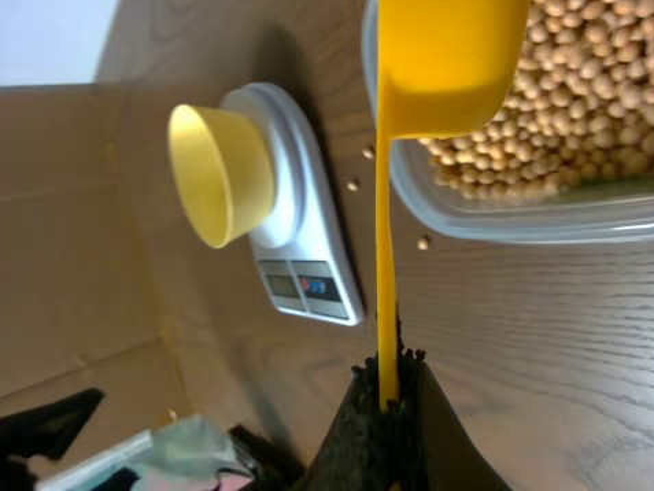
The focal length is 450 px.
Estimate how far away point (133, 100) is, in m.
0.765
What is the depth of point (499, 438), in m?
0.301
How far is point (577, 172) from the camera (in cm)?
16.9
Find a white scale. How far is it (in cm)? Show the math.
Position in the image: (299, 255)
Edges: (254, 84), (318, 318)
Span in pixels = √((318 − 254)² + (318 − 84)²) = 243 px
Real span ≈ 21.4 cm
Distance = focal length × real span / span in pixels = 450 × 21.4 / 243 = 39.6 cm
